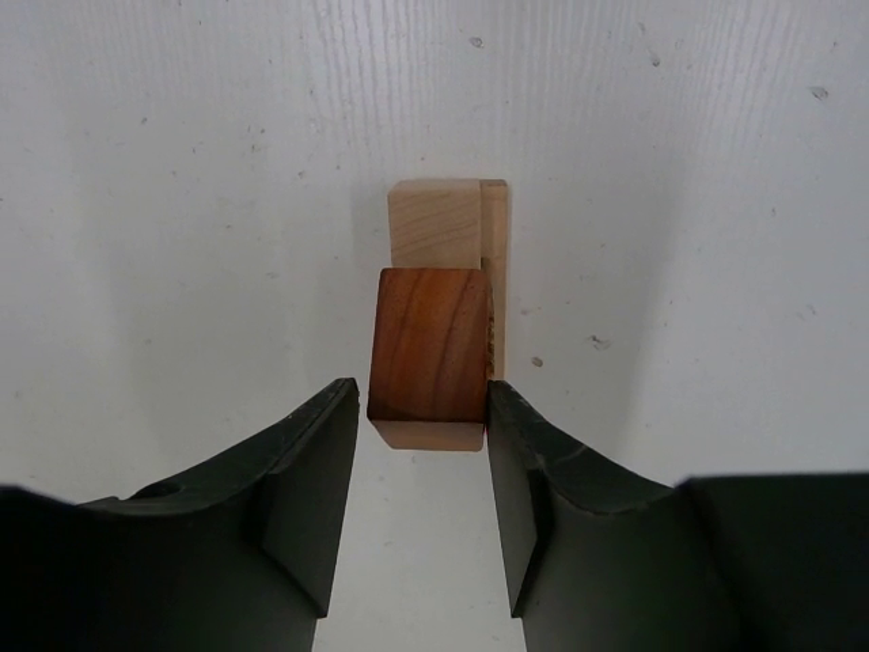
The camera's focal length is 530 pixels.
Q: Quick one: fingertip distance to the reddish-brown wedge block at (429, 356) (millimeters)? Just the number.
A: 12
